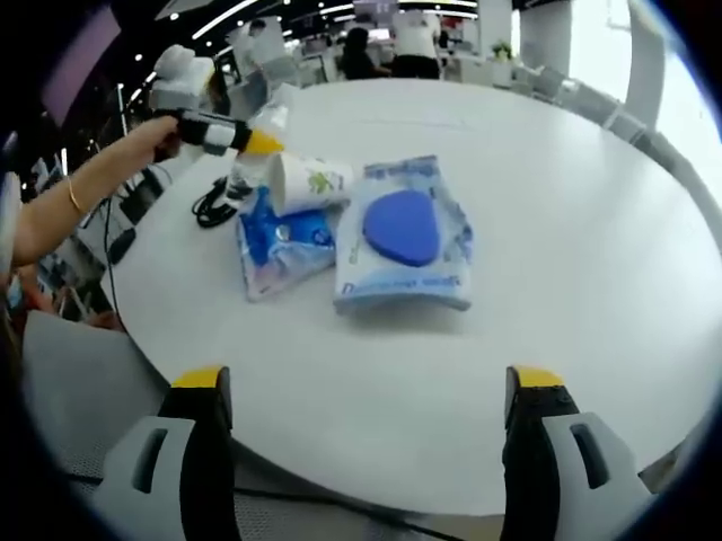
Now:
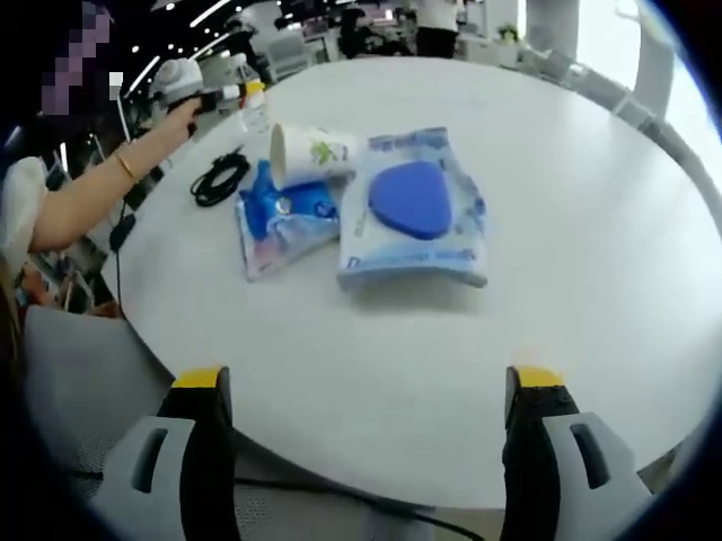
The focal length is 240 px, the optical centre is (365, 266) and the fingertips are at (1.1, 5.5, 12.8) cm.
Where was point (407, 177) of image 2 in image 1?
[399, 205]
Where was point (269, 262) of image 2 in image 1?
[269, 284]
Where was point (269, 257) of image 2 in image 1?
[269, 280]
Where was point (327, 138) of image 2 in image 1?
[324, 167]
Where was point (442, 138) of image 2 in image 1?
[433, 166]
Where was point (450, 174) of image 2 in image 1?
[439, 201]
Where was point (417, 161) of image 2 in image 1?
[409, 190]
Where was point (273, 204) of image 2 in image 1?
[273, 230]
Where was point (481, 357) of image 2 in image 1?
[470, 372]
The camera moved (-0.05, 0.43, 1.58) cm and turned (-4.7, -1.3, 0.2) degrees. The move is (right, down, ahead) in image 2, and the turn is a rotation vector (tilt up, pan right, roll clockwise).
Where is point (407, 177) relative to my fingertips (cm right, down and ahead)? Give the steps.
Match in image 1: (399, 205)
Lens distortion: small
Corrected for the turn = (399, 205) rotated by (4.7, 1.3, -0.2) degrees = (405, 183)
Disparity in y = 183 - 177 = 6 px, too small to triangulate
Depth by eye ≈ 22.5 cm
Right of the camera ≈ 4.2 cm
Down from the camera ≈ -8.9 cm
Offset = (right, down, depth) - fingertips = (4.2, -8.9, 22.5) - (1.1, 5.5, 12.8) = (3.1, -14.4, 9.7) cm
Would the fingertips close on that exact spot? no
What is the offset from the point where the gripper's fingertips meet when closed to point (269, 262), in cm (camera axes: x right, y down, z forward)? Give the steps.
Match in image 1: (269, 284)
Lens distortion: small
Corrected for the turn = (269, 284) rotated by (4.7, 1.3, -0.2) degrees = (276, 265)
Disparity in x = 276 - 269 = 7 px, too small to triangulate
Depth by eye ≈ 20.3 cm
Right of the camera ≈ -8.7 cm
Down from the camera ≈ -0.4 cm
Offset = (right, down, depth) - fingertips = (-8.7, -0.4, 20.3) - (1.1, 5.5, 12.8) = (-9.8, -5.9, 7.5) cm
Would the fingertips close on that exact spot? no
